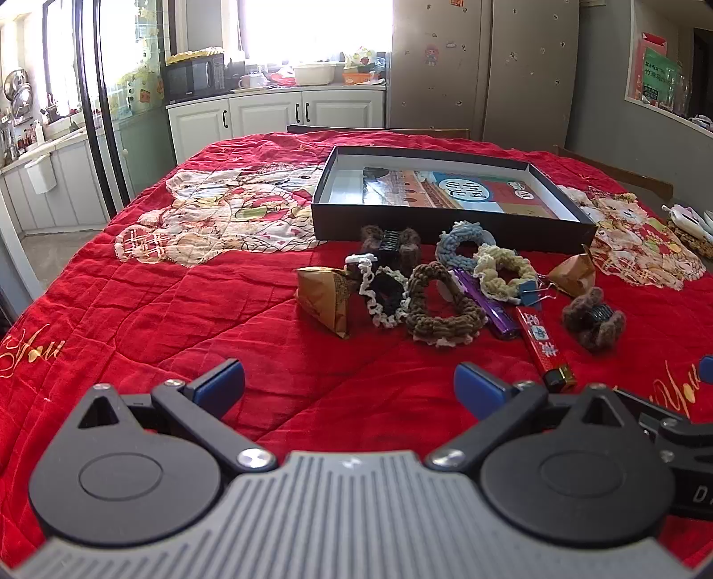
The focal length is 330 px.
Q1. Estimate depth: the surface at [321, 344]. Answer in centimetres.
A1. Depth: 22.5 centimetres.

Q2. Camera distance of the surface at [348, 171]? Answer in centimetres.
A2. Close to 47.6 centimetres.

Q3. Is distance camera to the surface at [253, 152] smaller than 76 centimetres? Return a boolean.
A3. true

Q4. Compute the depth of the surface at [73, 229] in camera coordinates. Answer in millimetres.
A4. That's 1974 millimetres.

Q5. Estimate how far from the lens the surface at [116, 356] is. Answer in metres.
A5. Somewhere near 0.207 metres.

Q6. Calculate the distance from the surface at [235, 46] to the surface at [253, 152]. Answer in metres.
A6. Close to 1.860 metres.

